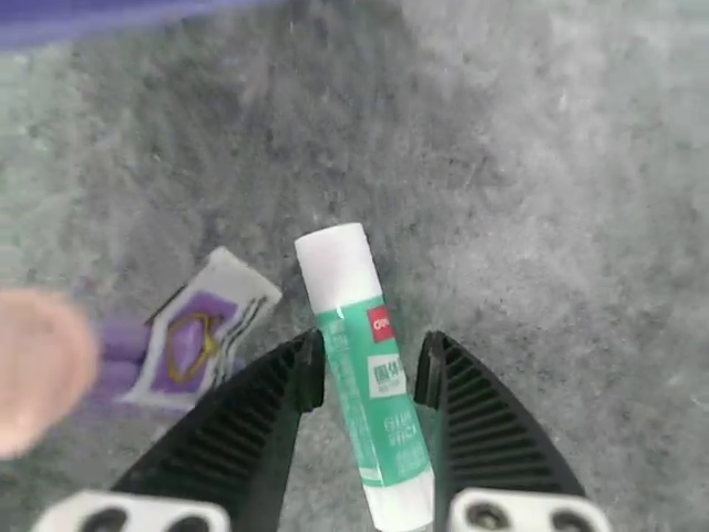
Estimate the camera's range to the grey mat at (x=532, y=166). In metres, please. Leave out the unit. 0.149
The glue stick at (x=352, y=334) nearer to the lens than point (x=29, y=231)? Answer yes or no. Yes.
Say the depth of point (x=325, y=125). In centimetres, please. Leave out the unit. 15.2
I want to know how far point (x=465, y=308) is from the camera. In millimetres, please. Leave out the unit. 147
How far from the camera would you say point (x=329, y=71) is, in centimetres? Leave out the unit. 15.3
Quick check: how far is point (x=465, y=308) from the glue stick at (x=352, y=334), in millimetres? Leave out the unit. 37
